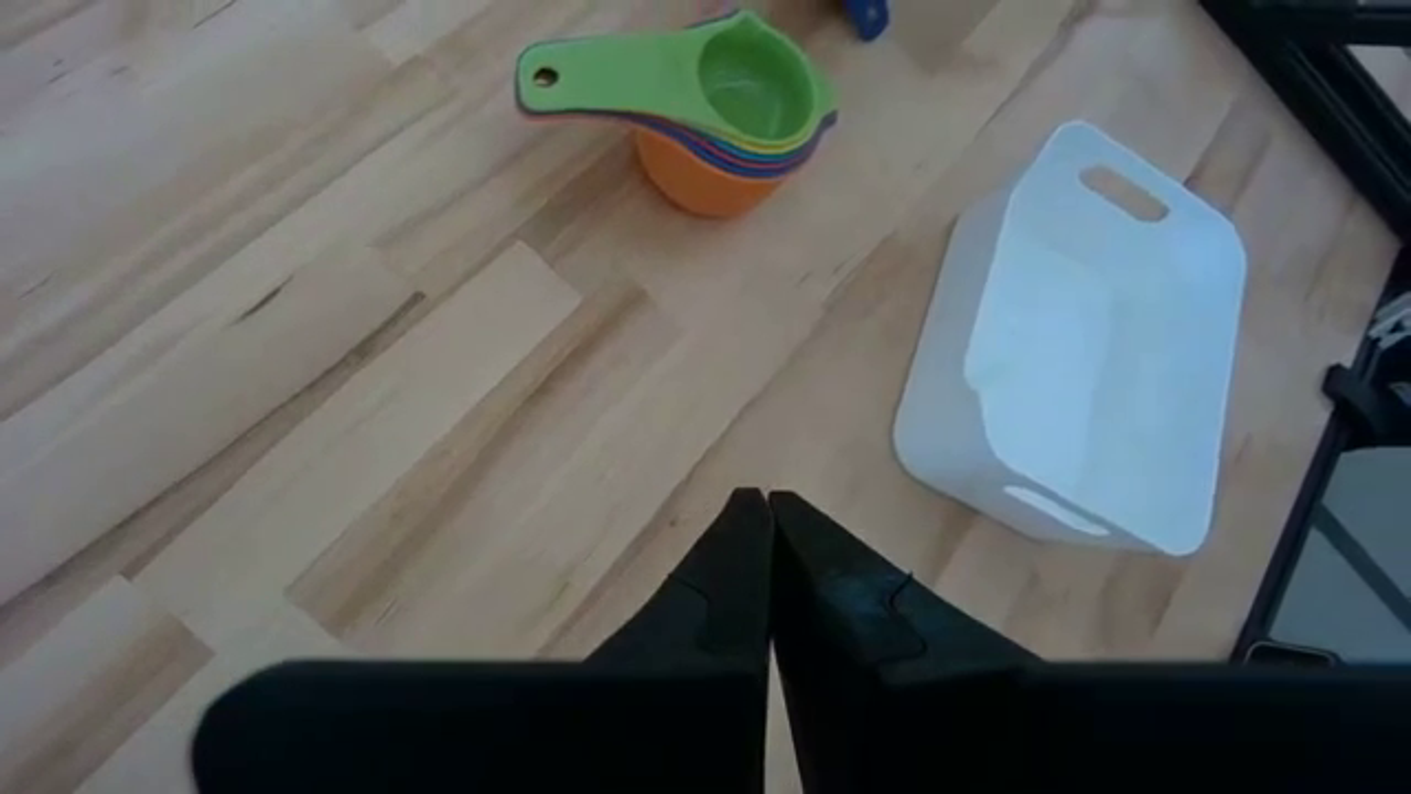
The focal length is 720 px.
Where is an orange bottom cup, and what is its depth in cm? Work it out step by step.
Location: (708, 190)
Endpoints: (639, 160), (760, 202)
Span in pixels = √((760 − 639)² + (202 − 160)²) = 128 px
Real span ≈ 6.3 cm
Depth = focal length × real span / span in pixels = 720 × 6.3 / 128 = 35.4 cm
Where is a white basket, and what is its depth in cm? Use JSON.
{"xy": [1061, 415], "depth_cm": 42.4}
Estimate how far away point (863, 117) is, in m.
0.417
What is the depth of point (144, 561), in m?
0.263
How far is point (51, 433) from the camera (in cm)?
26.0
